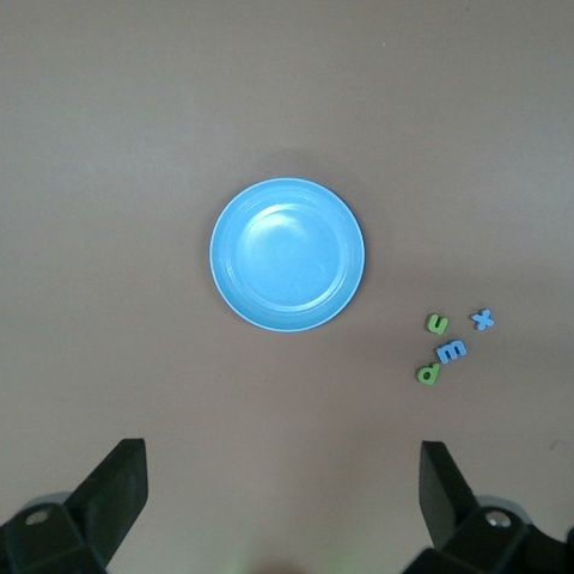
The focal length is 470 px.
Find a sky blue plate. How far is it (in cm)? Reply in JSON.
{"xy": [286, 244], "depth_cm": 61.6}
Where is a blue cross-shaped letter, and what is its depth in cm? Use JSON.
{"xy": [482, 317], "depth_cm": 63.2}
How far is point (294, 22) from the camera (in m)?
0.574
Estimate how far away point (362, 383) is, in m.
0.655
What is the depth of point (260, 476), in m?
0.682
